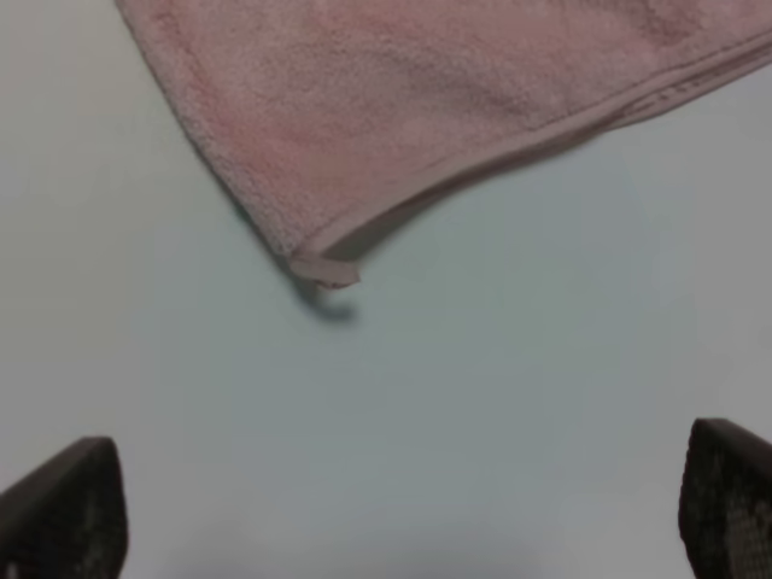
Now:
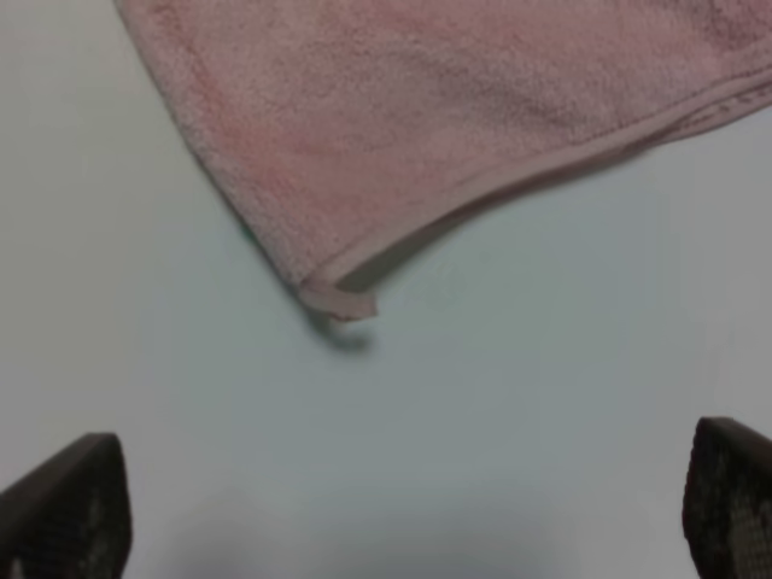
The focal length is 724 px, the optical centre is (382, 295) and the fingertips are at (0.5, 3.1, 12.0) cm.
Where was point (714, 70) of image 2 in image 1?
[652, 63]
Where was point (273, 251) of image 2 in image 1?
[265, 227]
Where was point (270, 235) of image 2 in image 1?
[263, 212]
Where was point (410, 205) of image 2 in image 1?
[387, 185]
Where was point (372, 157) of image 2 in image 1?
[351, 143]
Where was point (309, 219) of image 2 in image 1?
[297, 197]
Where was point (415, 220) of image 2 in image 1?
[392, 197]
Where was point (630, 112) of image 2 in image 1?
[577, 101]
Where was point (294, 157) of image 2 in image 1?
[283, 143]
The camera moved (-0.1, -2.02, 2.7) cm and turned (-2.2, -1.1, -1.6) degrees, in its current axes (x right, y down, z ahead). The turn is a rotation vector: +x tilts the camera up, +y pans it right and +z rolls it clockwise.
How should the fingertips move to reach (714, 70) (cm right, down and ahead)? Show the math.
Match in image 1: (652, 63)
Lens distortion: small
Corrected for the turn = (652, 63) rotated by (2.2, 1.1, 1.6) degrees = (679, 38)
Shift in x = 679 - 714 = -35 px
Pixels from centre = 679 - 382 = 297 px
Depth = (focal length × move right - pixels from centre × move ahead) / shift = (724 × (-0.1) - 297 × 2.7) / (-35) = (-72.4 - 801.9) / (-35) = -874.3 / (-35) = 25.0 cm
Right of the camera ≈ 11.3 cm
Down from the camera ≈ -7.7 cm
From the fingertips = (right, down, depth) - fingertips = (11.3, -7.7, 25.0) - (0.5, 3.1, 12.0) = (10.8, -10.8, 13.0) cm
Between the fingers? no
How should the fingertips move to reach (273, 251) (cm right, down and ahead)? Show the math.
Match in image 1: (265, 227)
Lens distortion: small
Corrected for the turn = (265, 227) rotated by (2.2, 1.1, 1.6) degrees = (281, 196)
Shift in y = 196 - 251 = -55 px
Pixels from centre = 196 - 295 = -99 px
Depth = (focal length × move down - pixels from centre × move ahead) / shift = (724 × (-2.02) - (-99) × 2.7) / (-55) = (-1462.48 - (-267.3)) / (-55) = -1195.18 / (-55) = 21.7 cm
Right of the camera = (x - centre x) × depth / focal length = (273 - 382) × 21.7 / 724 = -3.3 cm
Down from the camera = (y - centre y) × depth / focal length = (251 - 295) × 21.7 / 724 = -1.3 cm
From the fingertips = (right, down, depth) - fingertips = (-3.3, -1.3, 21.7) - (0.5, 3.1, 12.0) = (-3.8, -4.4, 9.7) cm
Between the fingers? no
